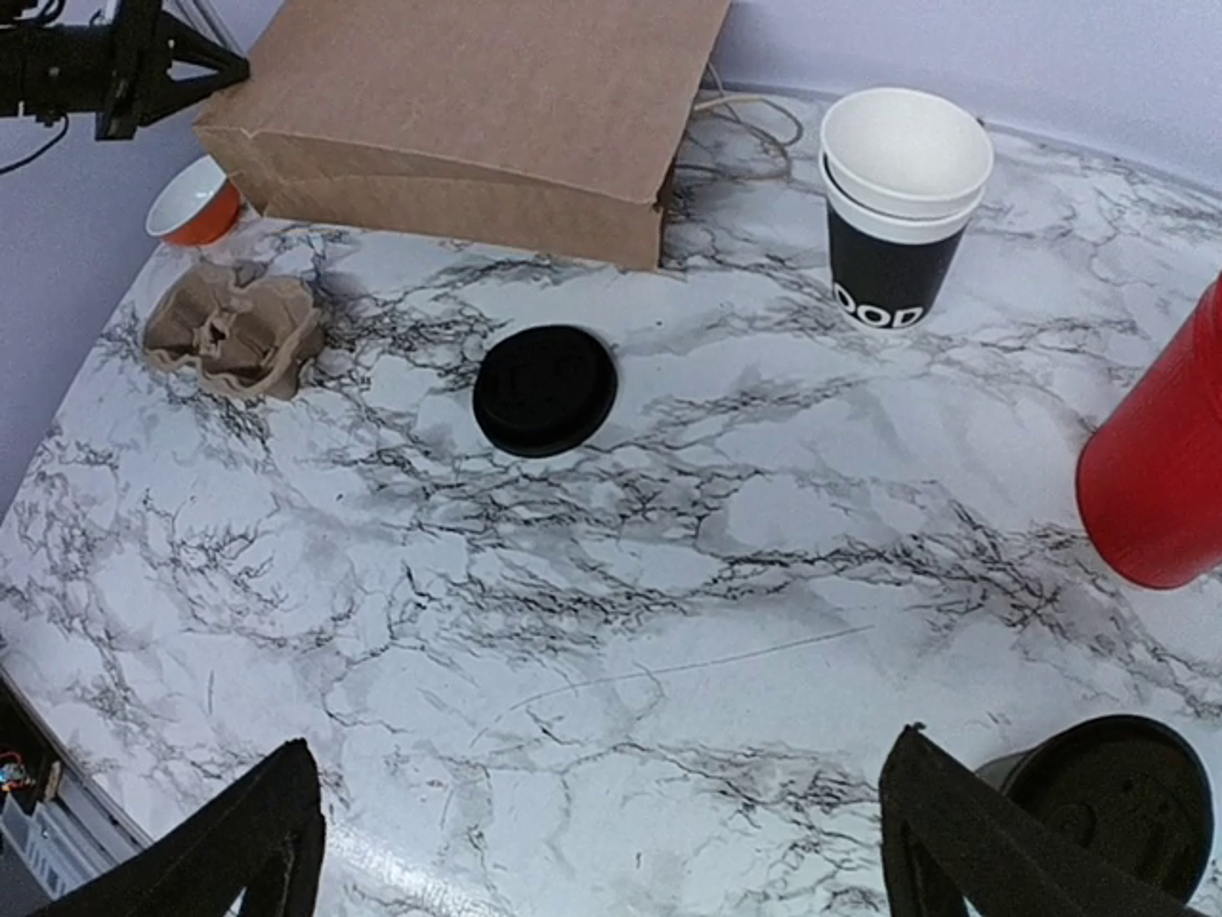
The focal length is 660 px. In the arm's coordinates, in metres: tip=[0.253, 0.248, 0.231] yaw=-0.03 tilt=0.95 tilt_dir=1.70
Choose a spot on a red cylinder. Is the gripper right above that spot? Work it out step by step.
Red cylinder: at (1152, 463)
Going straight down, the gripper lands at: (704, 772)
Gap right in the image ≈ 0.221 m
Gap up in the image ≈ 0.098 m
Image right, in the arm's axes = (cos(yaw), sin(yaw)) = (cos(-0.03), sin(-0.03)) = (1.000, -0.030)
Image up, in the arm's axes = (-sin(yaw), cos(yaw)) = (0.030, 1.000)
Move = gap right * image right + gap up * image up = 0.221 * (1.000, -0.030) + 0.098 * (0.030, 1.000) = (0.224, 0.091) m
New position = tip + move = (0.253, 0.248) + (0.224, 0.091) = (0.477, 0.339) m
Length of the move = sqrt(0.224^2 + 0.091^2) = 0.242 m
Lined up (within 0.02 m)? 0.242 >= 0.02, so no
